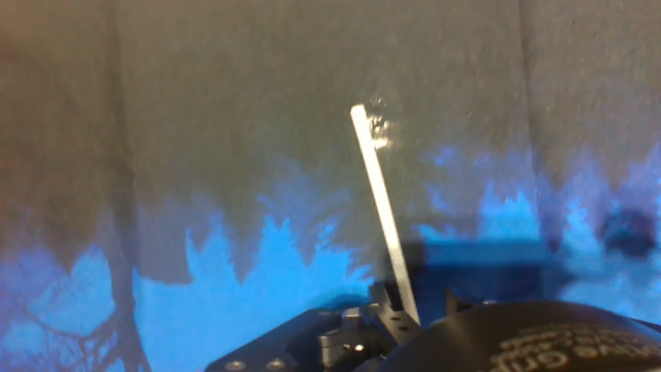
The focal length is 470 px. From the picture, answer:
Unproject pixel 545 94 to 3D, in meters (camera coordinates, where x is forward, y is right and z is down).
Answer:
(0.244, 0.109, -0.049)

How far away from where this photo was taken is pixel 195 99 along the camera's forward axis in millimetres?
267

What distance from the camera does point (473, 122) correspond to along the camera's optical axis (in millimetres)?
248

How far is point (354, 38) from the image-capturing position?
10.09 inches

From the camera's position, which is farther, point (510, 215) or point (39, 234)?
point (39, 234)

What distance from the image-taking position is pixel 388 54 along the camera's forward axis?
254 mm

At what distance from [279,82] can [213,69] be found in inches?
1.54

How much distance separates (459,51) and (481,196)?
78 mm

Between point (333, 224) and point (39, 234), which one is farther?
point (39, 234)

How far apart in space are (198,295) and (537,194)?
194mm

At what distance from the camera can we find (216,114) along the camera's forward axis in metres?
0.266

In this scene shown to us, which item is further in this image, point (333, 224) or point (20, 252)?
point (20, 252)

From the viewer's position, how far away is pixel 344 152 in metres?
0.257

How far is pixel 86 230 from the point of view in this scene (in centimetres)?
27.6

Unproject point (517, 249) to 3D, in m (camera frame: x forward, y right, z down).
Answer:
(0.246, 0.095, 0.032)

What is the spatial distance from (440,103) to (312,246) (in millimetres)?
104

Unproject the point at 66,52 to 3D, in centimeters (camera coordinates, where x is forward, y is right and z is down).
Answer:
(27.7, -16.0, -8.0)

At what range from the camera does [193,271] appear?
26.8cm

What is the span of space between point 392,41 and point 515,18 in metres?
0.065

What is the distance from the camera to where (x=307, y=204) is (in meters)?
0.260

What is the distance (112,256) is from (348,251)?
0.139m
